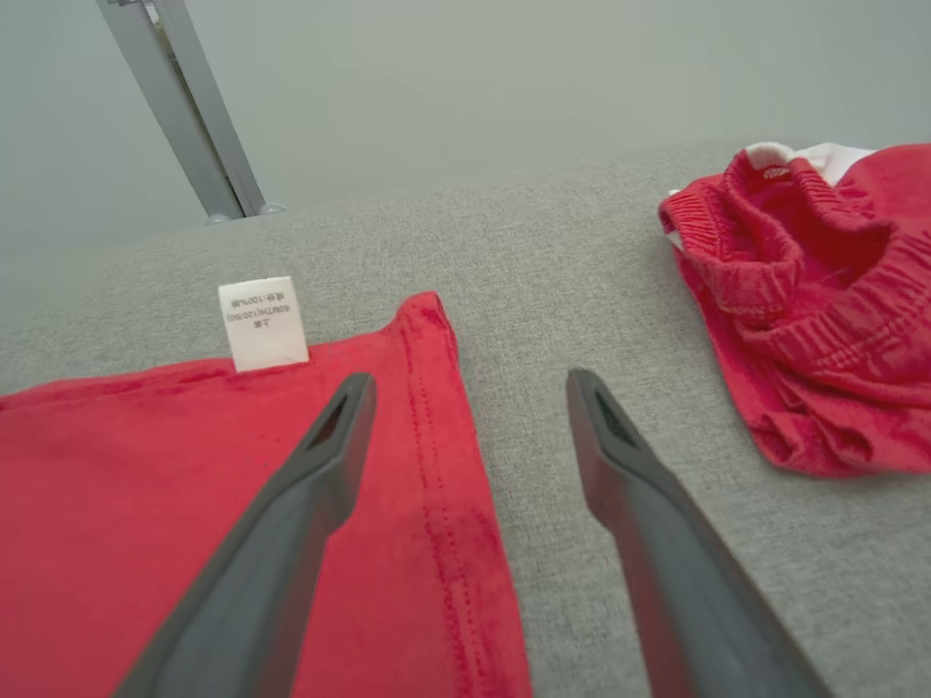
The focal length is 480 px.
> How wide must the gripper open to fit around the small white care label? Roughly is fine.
approx. 0.03 meters
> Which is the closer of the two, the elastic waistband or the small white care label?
the elastic waistband
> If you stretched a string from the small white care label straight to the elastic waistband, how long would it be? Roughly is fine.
approx. 0.19 meters
